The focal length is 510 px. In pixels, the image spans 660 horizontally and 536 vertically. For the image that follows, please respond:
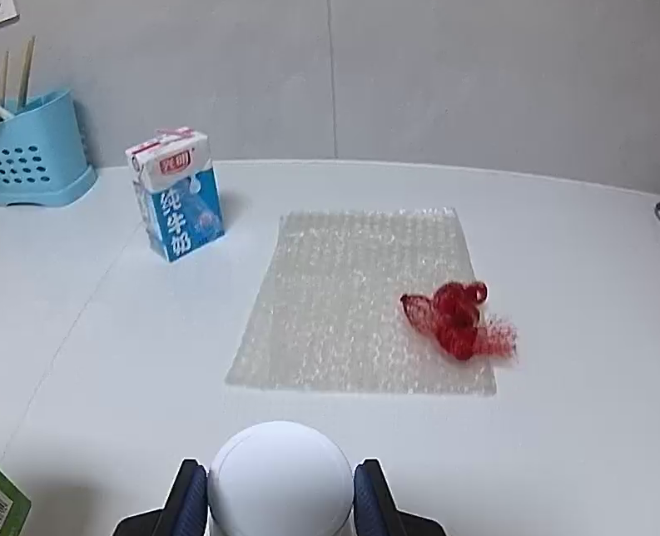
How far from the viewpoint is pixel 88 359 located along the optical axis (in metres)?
0.371

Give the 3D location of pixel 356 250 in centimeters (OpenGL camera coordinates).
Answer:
(2.4, 1.6, -46.4)

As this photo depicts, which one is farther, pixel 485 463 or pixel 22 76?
pixel 22 76

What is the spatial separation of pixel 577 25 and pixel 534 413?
1.355 feet

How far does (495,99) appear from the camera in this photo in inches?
21.31

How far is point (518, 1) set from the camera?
0.466m

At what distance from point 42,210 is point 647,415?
2.212ft

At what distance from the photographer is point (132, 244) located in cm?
49.6

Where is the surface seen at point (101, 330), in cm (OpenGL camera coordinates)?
(-19.1, -4.9, -39.7)

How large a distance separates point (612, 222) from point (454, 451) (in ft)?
1.193

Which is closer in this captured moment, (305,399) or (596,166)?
(305,399)

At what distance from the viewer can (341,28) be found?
0.514 m

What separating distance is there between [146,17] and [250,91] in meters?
0.153

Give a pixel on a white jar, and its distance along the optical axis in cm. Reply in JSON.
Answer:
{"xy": [279, 508], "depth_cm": 11.0}

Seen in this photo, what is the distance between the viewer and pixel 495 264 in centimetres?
45.2

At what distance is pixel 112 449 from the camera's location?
0.305m

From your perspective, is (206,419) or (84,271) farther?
(84,271)

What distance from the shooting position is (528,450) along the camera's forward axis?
0.299m
